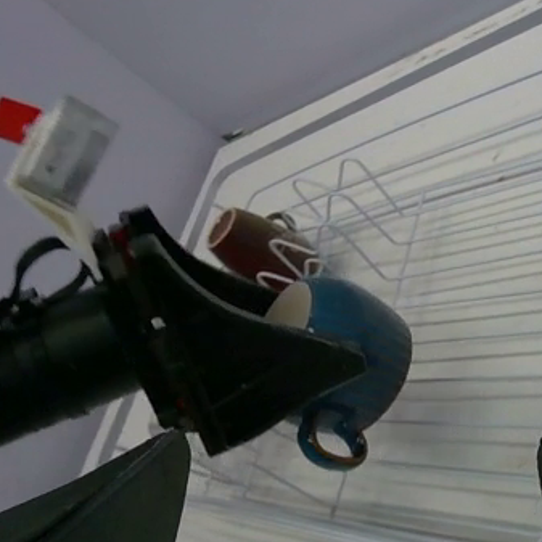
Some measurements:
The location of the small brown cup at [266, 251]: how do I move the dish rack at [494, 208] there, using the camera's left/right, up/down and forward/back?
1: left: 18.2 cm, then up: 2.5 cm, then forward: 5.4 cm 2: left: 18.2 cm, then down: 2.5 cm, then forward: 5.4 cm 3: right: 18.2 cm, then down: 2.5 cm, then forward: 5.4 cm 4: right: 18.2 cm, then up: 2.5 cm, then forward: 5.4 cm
2: left: 18.2 cm, then down: 2.5 cm, then forward: 5.4 cm
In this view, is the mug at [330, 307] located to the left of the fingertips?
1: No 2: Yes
2: Yes
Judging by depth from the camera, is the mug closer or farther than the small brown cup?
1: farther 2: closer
2: closer
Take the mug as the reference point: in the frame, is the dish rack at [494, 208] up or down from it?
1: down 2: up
2: up
